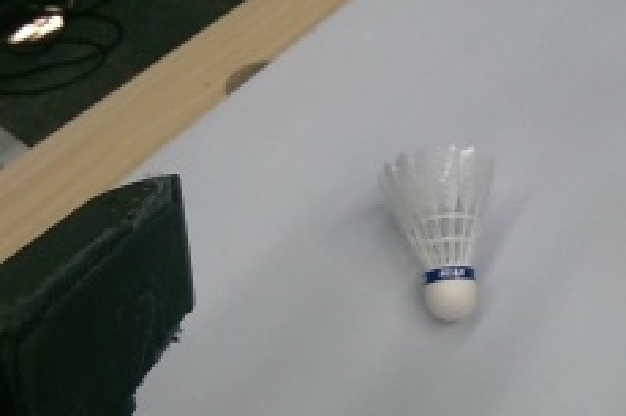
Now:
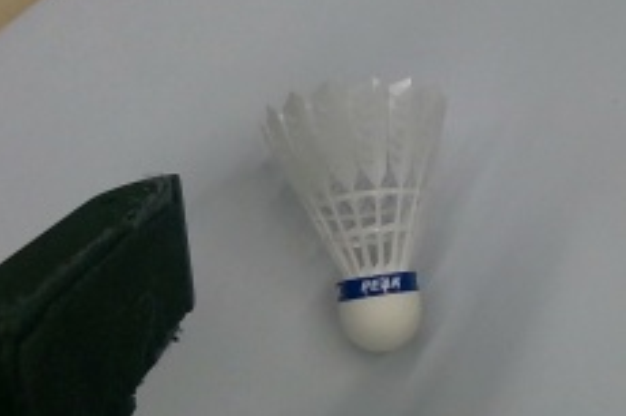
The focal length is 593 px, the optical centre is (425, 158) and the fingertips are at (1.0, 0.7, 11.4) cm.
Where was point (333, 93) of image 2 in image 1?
[426, 154]
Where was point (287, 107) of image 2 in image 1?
[397, 162]
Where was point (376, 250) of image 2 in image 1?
[449, 252]
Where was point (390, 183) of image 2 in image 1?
[460, 209]
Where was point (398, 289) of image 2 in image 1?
[463, 276]
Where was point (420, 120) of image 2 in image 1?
[479, 172]
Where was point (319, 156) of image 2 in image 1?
[416, 191]
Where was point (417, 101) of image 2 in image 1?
[478, 161]
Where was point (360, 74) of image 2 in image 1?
[443, 143]
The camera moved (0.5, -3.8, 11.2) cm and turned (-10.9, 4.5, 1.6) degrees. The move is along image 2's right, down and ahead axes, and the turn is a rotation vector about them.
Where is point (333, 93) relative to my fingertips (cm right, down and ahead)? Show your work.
Match in image 1: (426, 154)
Lens distortion: small
Without the rotation = (426, 154) rotated by (10.9, -4.5, -1.6) degrees = (377, 40)
Parallax in y = 40 - 93 = -53 px
Pixels from centre = 40 - 158 = -118 px
Depth = (focal length * move down - pixels from centre * move ahead) / parallax = (593 * (-3.8) - (-118) * 11.2) / (-53) = (-2253.4 - (-1321.6)) / (-53) = -931.8 / (-53) = 17.6 cm
Right of the camera = (x - centre x) * depth / focal length = (333 - 425) * 17.6 / 593 = -2.7 cm
Down from the camera = (y - centre y) * depth / focal length = (93 - 158) * 17.6 / 593 = -1.9 cm
Offset = (right, down, depth) - fingertips = (-2.7, -1.9, 17.6) - (1.0, 0.7, 11.4) = (-3.7, -2.6, 6.2) cm
Between the fingers? no
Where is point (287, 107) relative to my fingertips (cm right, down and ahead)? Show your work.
Match in image 1: (397, 162)
Lens distortion: small
Without the rotation = (397, 162) rotated by (10.9, -4.5, -1.6) degrees = (348, 49)
Parallax in x = 348 - 287 = 61 px
Pixels from centre = 348 - 425 = -77 px
Depth = (focal length * move right - pixels from centre * move ahead) / parallax = (593 * 0.5 - (-77) * 11.2) / 61 = (296.5 - (-862.4)) / 61 = 1158.9 / 61 = 19.0 cm
Right of the camera = (x - centre x) * depth / focal length = (287 - 425) * 19.0 / 593 = -4.4 cm
Down from the camera = (y - centre y) * depth / focal length = (107 - 158) * 19.0 / 593 = -1.6 cm
Offset = (right, down, depth) - fingertips = (-4.4, -1.6, 19.0) - (1.0, 0.7, 11.4) = (-5.4, -2.3, 7.6) cm
Between the fingers? no
